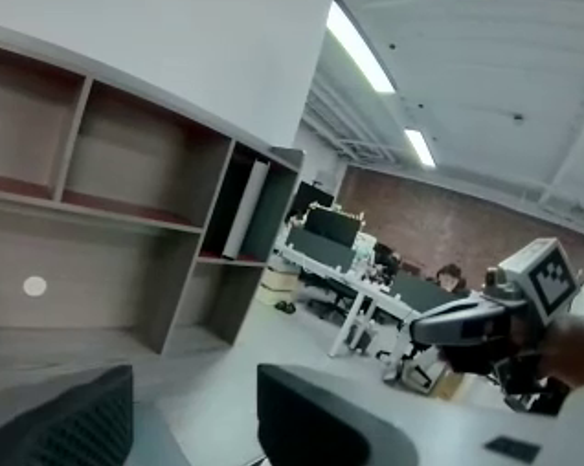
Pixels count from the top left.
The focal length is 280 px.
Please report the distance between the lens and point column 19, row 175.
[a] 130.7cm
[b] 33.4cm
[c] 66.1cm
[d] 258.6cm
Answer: [b]
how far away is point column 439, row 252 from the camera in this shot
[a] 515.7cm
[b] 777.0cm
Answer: [a]
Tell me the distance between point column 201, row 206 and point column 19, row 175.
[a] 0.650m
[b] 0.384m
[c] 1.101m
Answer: [b]
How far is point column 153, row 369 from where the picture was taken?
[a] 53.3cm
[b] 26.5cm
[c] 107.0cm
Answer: [a]
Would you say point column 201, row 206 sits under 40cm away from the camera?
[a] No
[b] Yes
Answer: [a]
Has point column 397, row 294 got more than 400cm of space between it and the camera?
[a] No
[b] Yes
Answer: [a]
